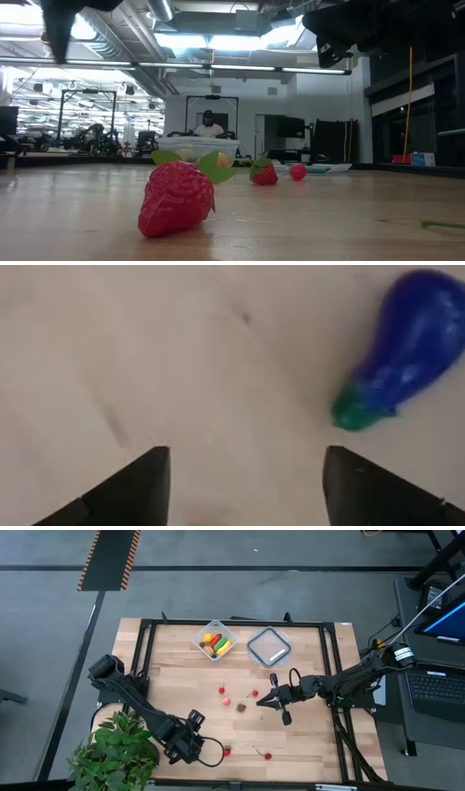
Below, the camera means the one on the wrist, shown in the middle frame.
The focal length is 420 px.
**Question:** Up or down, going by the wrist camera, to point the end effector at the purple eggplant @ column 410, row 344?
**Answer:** up

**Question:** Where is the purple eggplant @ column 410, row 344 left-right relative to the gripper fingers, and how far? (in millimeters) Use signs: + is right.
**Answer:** 63

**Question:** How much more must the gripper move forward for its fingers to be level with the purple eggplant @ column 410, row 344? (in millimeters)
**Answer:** 55

